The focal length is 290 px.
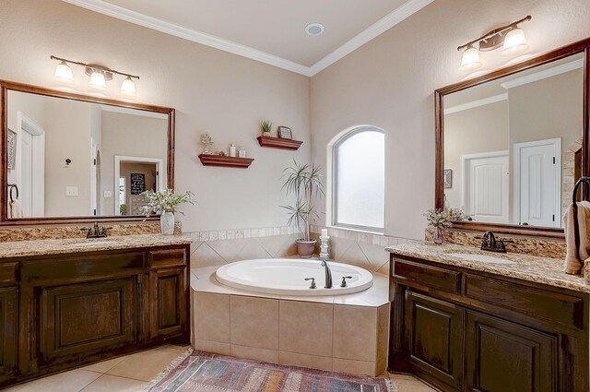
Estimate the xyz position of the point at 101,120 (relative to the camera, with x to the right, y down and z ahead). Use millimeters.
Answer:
(-1810, -708, 2762)

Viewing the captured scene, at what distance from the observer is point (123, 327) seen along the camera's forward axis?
2.32 meters

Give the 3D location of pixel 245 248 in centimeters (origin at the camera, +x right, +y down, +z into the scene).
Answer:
(-58, 61, 345)

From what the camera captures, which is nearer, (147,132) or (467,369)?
(467,369)

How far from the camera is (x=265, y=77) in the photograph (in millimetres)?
3611

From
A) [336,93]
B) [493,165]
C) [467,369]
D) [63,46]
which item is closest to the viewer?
[467,369]

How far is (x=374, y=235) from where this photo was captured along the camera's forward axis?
3043 millimetres

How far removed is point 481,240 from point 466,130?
2.77 feet

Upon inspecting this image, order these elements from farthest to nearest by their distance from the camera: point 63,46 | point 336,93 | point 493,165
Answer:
point 336,93
point 63,46
point 493,165

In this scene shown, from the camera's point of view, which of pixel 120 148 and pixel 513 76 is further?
pixel 120 148

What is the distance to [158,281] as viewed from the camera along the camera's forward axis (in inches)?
96.0

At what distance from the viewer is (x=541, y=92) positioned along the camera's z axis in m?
1.91

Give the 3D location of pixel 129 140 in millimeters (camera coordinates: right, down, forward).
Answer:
(-1608, -537, 2863)

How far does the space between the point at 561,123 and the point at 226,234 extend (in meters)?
2.99

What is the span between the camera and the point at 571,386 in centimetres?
136

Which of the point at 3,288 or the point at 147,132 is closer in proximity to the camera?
the point at 3,288

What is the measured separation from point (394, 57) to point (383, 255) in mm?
1932

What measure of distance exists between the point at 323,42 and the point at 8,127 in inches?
118

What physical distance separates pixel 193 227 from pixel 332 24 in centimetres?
252

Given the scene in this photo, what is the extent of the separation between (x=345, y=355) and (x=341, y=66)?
300 cm

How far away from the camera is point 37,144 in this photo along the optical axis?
248 centimetres

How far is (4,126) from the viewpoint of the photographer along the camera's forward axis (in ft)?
7.74

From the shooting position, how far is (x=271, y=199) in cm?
366
